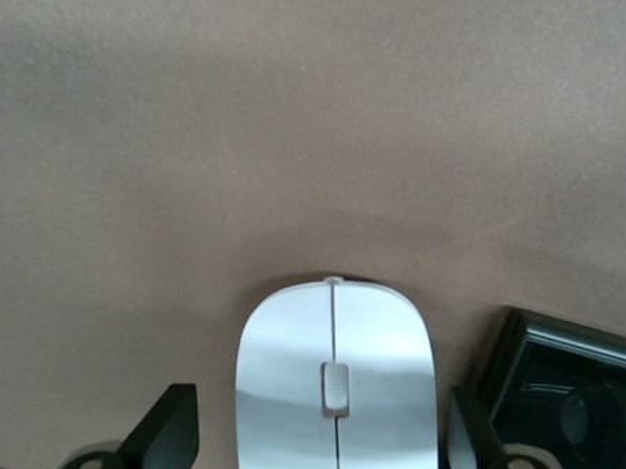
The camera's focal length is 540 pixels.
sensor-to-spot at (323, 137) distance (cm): 15
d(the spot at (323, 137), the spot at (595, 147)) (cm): 7
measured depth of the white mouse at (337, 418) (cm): 15
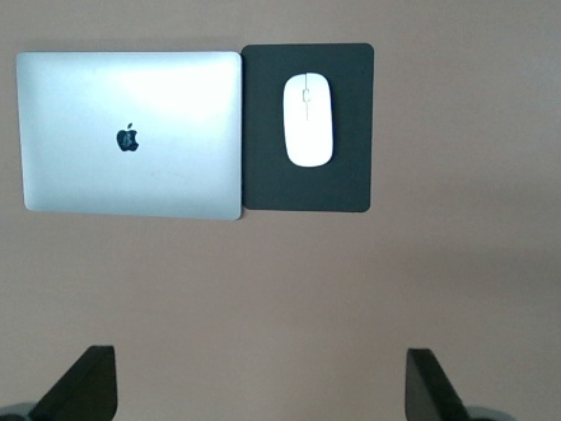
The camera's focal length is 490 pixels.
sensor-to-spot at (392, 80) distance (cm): 59
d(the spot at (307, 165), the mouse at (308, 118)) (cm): 6
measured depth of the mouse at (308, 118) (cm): 59
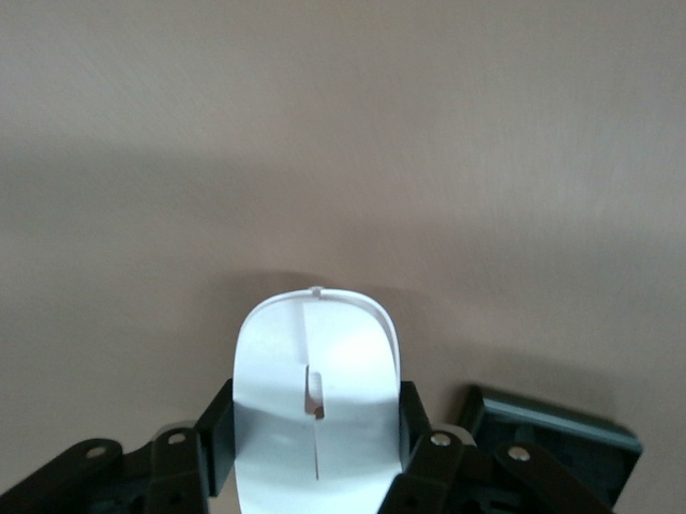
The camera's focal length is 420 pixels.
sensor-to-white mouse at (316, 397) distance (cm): 14
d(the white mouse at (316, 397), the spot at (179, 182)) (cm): 9
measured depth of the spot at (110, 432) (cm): 18
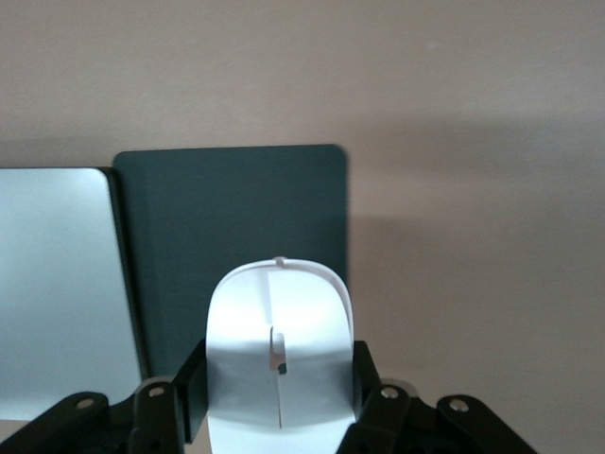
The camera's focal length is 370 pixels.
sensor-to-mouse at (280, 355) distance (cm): 15
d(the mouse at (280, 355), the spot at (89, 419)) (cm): 7
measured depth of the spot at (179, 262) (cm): 26
